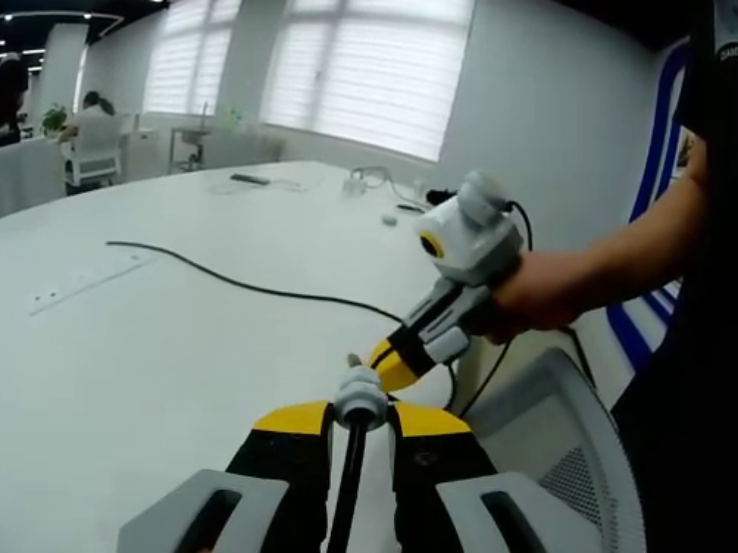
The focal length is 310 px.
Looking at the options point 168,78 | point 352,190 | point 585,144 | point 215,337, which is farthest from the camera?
point 168,78

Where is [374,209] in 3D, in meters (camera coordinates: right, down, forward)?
(0.021, -0.264, 1.212)

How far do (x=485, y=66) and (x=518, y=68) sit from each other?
25.3 cm

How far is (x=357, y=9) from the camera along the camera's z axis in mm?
1976

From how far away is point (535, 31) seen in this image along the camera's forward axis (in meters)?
1.550

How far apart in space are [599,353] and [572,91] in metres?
1.924

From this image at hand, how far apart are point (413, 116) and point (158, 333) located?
237.9 centimetres

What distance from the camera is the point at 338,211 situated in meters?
1.078

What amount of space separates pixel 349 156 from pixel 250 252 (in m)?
2.096

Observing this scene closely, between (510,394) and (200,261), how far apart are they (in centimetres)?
57.2

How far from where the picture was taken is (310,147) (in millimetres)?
2583

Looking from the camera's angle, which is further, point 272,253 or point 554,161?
point 554,161

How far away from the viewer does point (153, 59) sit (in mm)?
2787

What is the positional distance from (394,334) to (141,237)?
62.2cm

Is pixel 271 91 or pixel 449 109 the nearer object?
pixel 449 109

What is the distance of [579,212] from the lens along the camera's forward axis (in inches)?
75.93

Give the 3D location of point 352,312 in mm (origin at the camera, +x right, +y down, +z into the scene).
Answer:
(-29, 62, 535)

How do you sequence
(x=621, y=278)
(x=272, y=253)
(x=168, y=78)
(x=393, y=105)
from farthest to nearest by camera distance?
1. (x=168, y=78)
2. (x=393, y=105)
3. (x=272, y=253)
4. (x=621, y=278)

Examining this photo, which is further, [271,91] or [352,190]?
[271,91]

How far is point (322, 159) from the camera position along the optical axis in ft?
8.501

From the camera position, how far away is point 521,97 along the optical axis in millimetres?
1814

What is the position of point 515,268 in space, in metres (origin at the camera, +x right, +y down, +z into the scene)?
(0.125, -0.006, 0.245)

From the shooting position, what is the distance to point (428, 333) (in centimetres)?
24.8
